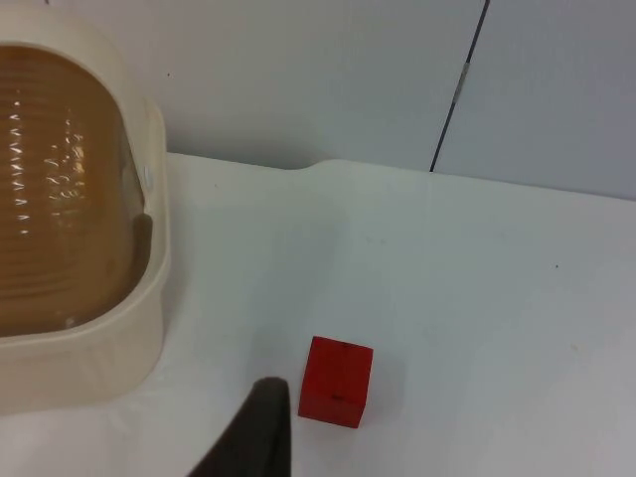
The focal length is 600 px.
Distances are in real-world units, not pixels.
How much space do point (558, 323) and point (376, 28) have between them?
32.3 centimetres

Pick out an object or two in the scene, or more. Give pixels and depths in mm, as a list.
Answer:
- grey partition wall [347, 80]: 602 mm
- block [337, 381]: 463 mm
- box [150, 299]: 405 mm
- lid [55, 198]: 369 mm

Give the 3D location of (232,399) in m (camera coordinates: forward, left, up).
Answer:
(0.501, 0.070, -0.119)

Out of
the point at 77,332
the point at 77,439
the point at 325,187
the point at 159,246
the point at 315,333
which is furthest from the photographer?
the point at 325,187

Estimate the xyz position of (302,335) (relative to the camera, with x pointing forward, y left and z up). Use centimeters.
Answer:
(54.5, 1.3, -7.2)

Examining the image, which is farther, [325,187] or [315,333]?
[325,187]

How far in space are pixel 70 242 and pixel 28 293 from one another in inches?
1.51

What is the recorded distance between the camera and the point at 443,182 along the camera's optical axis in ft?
2.244

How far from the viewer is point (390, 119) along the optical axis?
636mm

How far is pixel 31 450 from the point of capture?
18.17 inches

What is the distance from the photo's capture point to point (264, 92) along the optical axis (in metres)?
0.626

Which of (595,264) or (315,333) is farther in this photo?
(595,264)

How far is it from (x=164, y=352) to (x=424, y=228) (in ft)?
0.961

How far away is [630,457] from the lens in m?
0.501

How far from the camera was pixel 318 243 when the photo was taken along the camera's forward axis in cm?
61.2

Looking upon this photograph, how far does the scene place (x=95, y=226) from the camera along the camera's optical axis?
0.384m

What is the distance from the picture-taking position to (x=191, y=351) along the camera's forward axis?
0.525m

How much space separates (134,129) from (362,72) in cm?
26.4
